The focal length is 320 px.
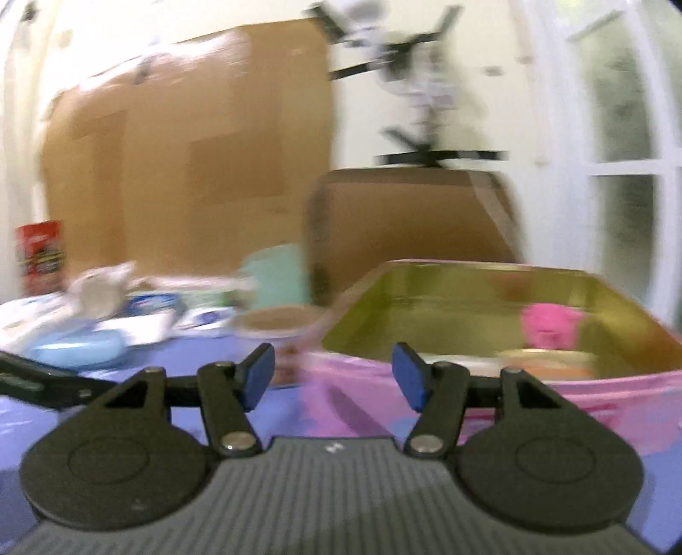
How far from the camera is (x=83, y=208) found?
49.0cm

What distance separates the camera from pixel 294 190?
470mm

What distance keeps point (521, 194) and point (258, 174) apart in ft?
1.35

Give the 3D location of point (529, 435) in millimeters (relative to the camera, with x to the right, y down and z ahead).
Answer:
(41, 34, 53)

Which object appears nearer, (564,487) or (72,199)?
(564,487)

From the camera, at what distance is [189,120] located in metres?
0.45

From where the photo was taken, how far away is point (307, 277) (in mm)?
480

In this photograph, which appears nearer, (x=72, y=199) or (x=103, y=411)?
(x=103, y=411)

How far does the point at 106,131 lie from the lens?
45.6cm

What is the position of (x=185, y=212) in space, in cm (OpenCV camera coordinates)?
(-26.1, -11.0, 48.9)

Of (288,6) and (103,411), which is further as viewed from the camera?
(288,6)

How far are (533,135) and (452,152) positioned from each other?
14.5 centimetres

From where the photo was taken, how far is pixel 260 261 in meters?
0.41

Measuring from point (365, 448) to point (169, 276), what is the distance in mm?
555

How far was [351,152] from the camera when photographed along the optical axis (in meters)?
0.46

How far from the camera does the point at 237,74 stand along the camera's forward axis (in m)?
0.43

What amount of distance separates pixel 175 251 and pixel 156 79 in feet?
1.09
